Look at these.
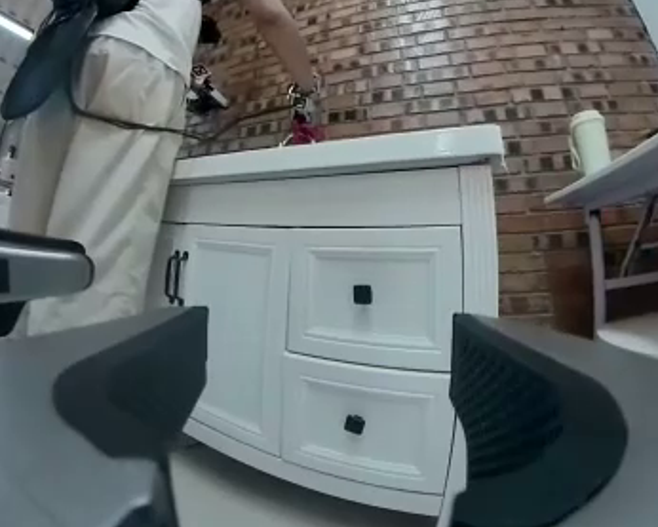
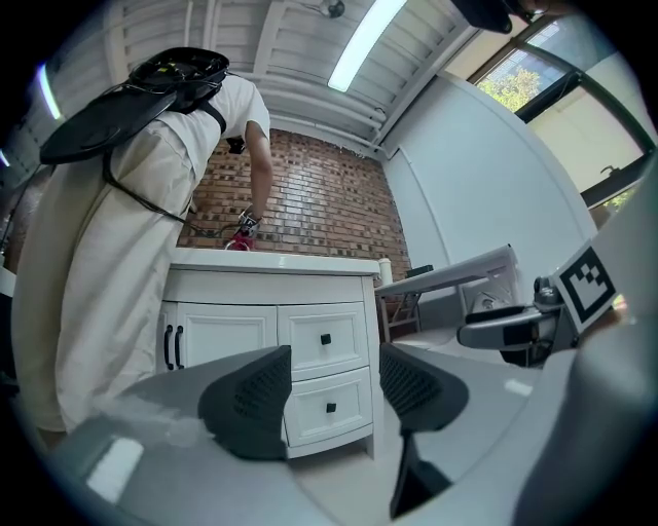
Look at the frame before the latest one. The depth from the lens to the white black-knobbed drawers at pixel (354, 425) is 46 cm.
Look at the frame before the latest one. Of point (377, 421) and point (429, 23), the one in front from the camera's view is point (377, 421).
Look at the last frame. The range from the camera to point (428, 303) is 113 cm.
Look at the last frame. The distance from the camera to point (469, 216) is 86 cm.
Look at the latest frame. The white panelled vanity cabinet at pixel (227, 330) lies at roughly 35 cm from the camera.
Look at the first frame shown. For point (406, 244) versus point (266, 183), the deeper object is point (266, 183).
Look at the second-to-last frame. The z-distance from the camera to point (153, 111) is 47 cm.
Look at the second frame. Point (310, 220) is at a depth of 108 cm.
